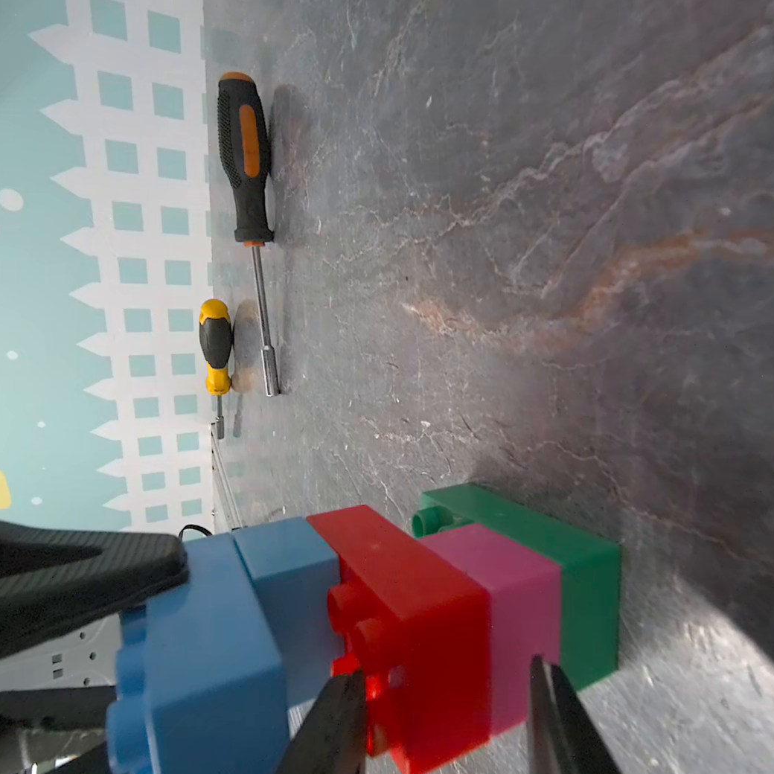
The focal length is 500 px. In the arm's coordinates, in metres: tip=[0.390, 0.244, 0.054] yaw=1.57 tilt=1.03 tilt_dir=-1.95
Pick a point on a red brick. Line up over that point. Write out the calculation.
Red brick: at (417, 602)
Going straight down, the gripper lands at: (466, 721)
Error right in the picture: about -0.009 m
Error up in the picture: about 0.020 m
Picture right, in the arm's axes = (cos(yaw), sin(yaw)) = (cos(1.57), sin(1.57)) = (0.001, 1.000)
Picture up, in the arm's axes = (-sin(yaw), cos(yaw)) = (-1.000, 0.001)
Move = error right * picture right + error up * picture up = -0.009 * (0.001, 1.000) + 0.020 * (-1.000, 0.001) = (-0.020, -0.009) m
Target = tip + move = (0.390, 0.244) + (-0.020, -0.009) = (0.370, 0.235) m
Distance to move = sqrt((-0.020)^2 + (-0.009)^2) = 0.022 m
Lined up to begin with (within 0.02 m)? 0.022 >= 0.02, so no
